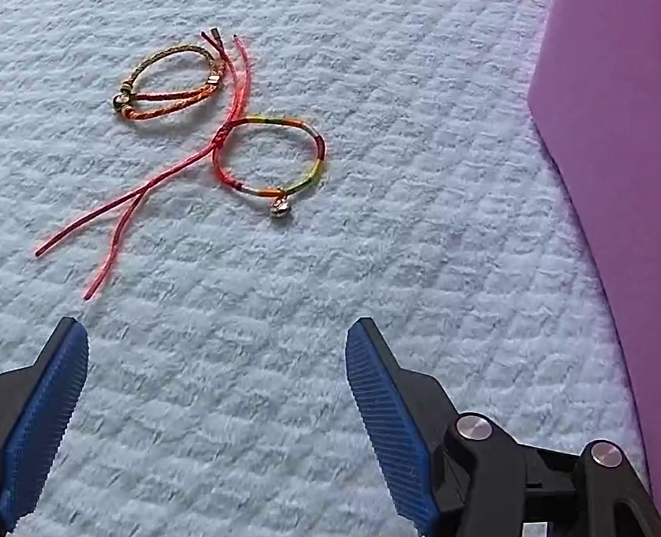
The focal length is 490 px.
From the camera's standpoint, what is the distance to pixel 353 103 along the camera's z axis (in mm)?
229

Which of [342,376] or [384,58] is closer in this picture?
[342,376]

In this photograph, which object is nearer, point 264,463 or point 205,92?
point 264,463

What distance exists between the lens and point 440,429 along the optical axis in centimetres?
8.8

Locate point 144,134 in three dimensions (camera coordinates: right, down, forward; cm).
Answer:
(-8.9, -6.4, 21.5)

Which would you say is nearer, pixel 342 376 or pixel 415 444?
pixel 415 444

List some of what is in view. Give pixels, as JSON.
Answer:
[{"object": "red-cord bracelet", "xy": [270, 168]}]

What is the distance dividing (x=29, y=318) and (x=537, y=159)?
24.5 cm

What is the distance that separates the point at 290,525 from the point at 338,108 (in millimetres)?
183

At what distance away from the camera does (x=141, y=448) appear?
0.513 feet

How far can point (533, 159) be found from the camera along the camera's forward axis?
22.3 cm

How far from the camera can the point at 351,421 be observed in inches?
6.60

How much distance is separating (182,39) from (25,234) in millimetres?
143

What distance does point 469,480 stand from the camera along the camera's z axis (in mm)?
77

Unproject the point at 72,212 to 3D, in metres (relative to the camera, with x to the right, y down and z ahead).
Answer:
(-0.115, -0.024, 0.195)

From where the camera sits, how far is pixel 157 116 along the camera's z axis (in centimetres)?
21.3

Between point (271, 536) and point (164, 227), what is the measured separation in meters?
0.131

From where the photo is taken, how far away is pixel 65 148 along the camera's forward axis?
0.689ft
